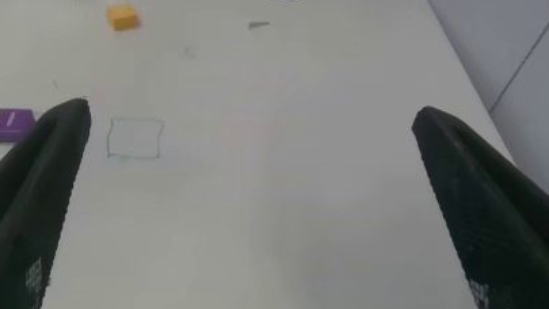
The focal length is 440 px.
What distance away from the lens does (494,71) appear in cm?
51.5

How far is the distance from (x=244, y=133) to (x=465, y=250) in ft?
1.060

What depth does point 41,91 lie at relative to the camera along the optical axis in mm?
418

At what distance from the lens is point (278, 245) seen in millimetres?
347

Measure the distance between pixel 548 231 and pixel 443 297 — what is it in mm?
271

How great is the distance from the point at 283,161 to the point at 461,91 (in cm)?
23.5

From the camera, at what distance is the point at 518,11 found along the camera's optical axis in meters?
0.478

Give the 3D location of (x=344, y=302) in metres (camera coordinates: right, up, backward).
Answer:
(0.049, -0.105, -0.325)

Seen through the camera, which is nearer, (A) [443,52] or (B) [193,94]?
(B) [193,94]

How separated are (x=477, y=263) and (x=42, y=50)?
48.7 cm

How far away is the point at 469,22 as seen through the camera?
21.78 inches

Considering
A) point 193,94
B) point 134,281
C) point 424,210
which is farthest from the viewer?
point 193,94

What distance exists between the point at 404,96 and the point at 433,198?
0.440ft

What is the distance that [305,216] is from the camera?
0.369 m

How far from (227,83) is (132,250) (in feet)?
0.695

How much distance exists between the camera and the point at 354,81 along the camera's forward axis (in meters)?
0.495

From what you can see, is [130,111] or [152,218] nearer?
[152,218]

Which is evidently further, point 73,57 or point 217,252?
point 73,57

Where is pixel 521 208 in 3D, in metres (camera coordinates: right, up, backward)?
(0.050, -0.011, -0.098)

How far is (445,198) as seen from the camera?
0.117m

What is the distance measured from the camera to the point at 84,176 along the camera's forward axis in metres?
0.361

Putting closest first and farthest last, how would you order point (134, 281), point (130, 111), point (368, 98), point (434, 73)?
point (134, 281) < point (130, 111) < point (368, 98) < point (434, 73)

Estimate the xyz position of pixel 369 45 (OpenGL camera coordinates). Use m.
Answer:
(0.113, 0.133, -0.548)
